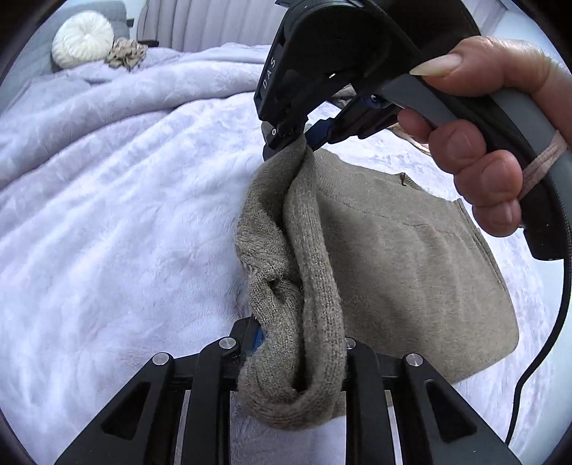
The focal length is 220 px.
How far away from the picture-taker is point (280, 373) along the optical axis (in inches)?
2.70

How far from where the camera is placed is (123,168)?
0.655ft

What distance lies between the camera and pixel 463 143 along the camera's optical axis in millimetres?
58

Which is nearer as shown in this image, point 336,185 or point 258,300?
point 258,300

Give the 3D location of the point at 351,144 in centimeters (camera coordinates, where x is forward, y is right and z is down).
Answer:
(34.7, 11.1, -17.4)

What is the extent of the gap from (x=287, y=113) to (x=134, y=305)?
165 mm

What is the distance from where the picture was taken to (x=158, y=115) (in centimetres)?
27.8

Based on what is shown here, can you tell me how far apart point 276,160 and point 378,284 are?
133 millimetres

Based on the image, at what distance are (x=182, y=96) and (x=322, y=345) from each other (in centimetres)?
42.7

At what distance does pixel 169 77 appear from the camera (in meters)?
0.268

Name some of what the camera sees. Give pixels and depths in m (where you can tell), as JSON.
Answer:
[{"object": "lavender plush blanket", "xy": [125, 215], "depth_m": 0.162}, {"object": "olive-green knit garment", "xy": [411, 258], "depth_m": 0.217}, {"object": "round white cushion", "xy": [84, 38]}]

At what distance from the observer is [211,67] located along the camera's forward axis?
32.6 centimetres

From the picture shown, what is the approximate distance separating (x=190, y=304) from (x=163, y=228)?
0.236 ft

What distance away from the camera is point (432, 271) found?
0.698 ft

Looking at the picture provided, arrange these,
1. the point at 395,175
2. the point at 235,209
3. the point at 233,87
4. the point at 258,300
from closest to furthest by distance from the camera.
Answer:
the point at 258,300, the point at 235,209, the point at 395,175, the point at 233,87

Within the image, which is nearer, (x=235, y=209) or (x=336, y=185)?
(x=235, y=209)

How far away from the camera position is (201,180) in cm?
21.2

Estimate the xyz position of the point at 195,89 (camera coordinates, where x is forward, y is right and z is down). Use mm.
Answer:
(311, -171, -288)
